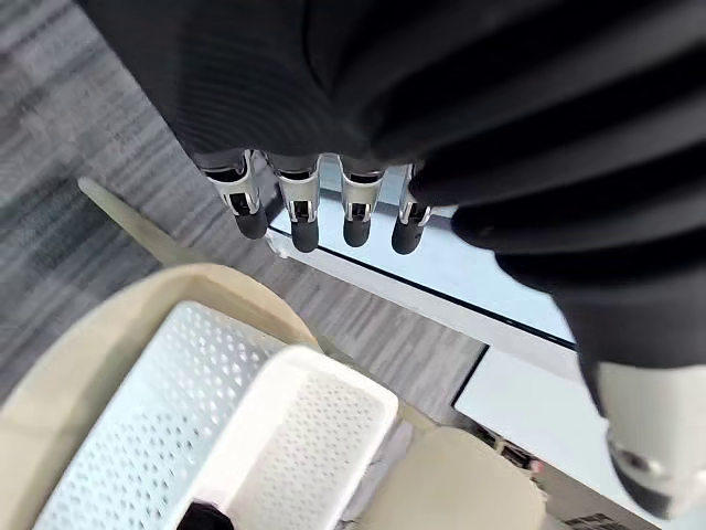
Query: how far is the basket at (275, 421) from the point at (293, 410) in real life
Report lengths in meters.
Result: 0.027 meters
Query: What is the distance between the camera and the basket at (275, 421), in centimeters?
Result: 44.3 centimeters
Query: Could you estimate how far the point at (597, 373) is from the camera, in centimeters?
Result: 7.2 centimeters
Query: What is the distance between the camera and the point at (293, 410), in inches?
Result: 17.7 inches
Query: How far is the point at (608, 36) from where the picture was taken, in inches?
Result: 1.5 inches
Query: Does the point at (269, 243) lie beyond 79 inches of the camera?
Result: no
